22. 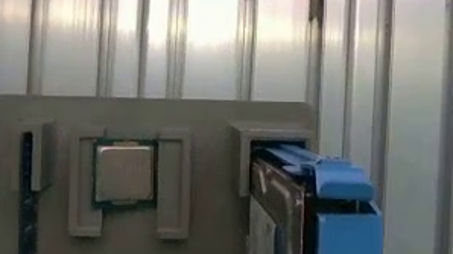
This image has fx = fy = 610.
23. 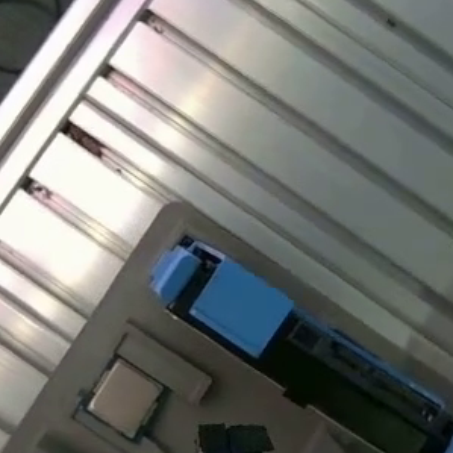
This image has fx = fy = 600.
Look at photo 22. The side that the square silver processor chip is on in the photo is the left.
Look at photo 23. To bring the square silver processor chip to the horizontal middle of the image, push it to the right.
